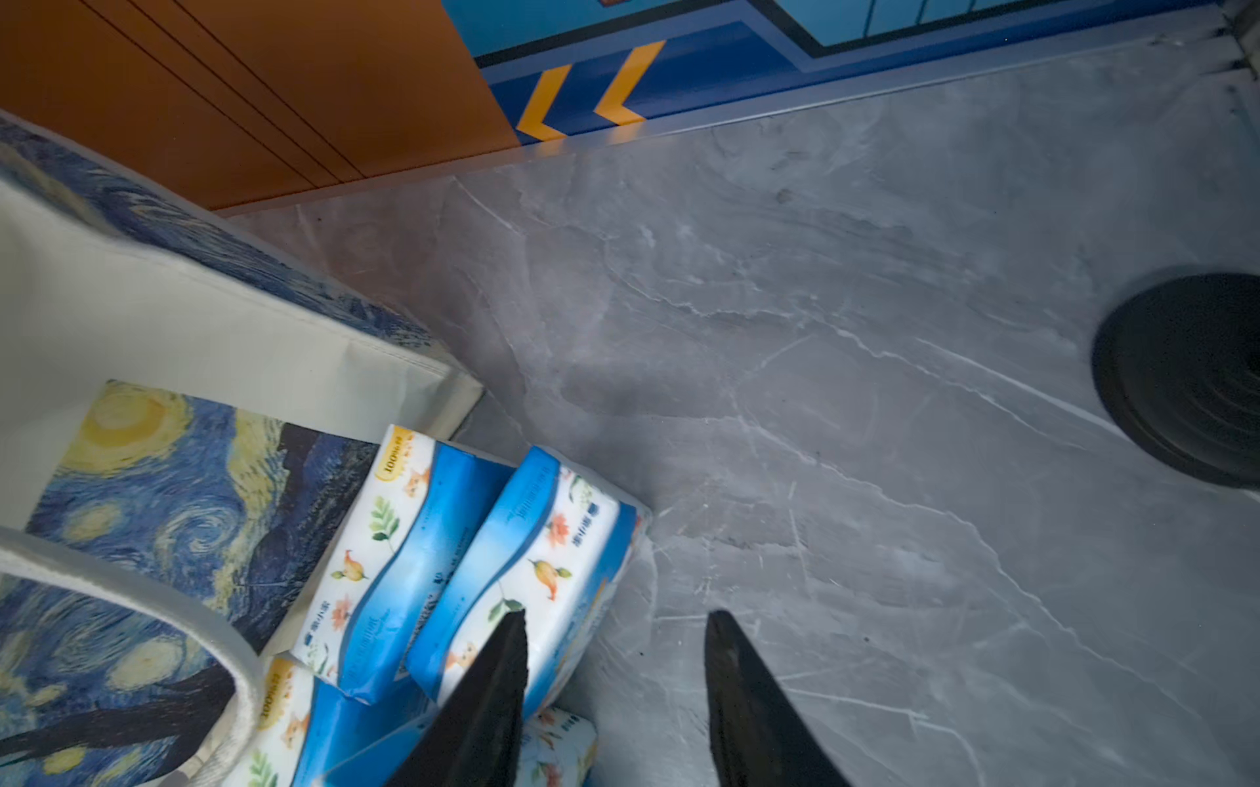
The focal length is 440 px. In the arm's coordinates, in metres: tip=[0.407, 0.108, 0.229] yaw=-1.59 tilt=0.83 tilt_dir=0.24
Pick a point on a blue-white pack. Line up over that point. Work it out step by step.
Blue-white pack: pixel (430, 490)
Where the gripper would land: (706, 578)
Offset right in the image ~ -0.148 m
Offset up in the image ~ 0.045 m
Image right, in the arm's axes = (cos(yaw), sin(yaw)) = (cos(-1.59), sin(-1.59)) = (-0.019, -1.000)
Image up, in the arm's axes = (-sin(yaw), cos(yaw)) = (1.000, -0.019)
Move = offset right * image right + offset up * image up = -0.148 * (-0.019, -1.000) + 0.045 * (1.000, -0.019) = (0.048, 0.147) m
New position = tip + move = (0.407, 0.108) + (0.048, 0.147) = (0.455, 0.255) m
Length of the move = sqrt(0.048**2 + 0.147**2) = 0.155 m
Lined up before the move (within 0.02 m)? 0.155 >= 0.02, so no
